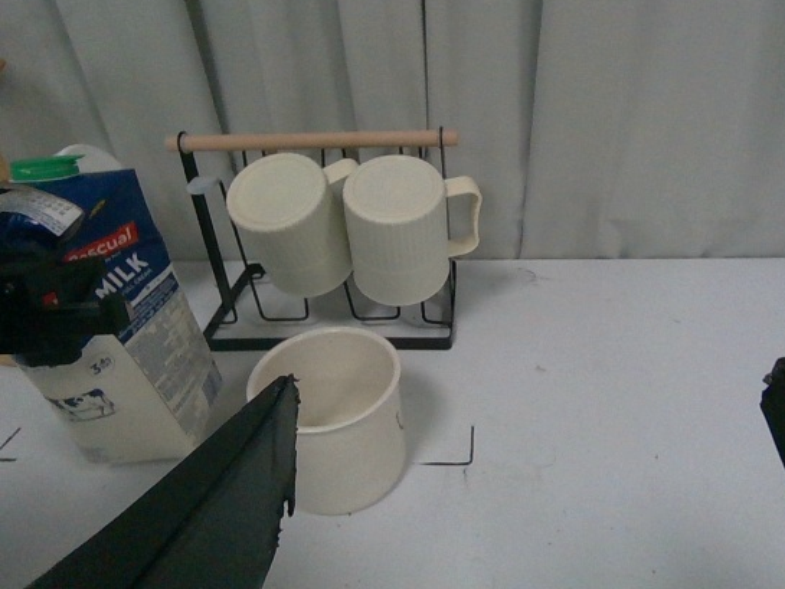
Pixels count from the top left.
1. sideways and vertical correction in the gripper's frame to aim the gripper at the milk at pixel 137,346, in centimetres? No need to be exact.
left 20, then down 15
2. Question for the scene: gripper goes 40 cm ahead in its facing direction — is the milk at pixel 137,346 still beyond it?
nope
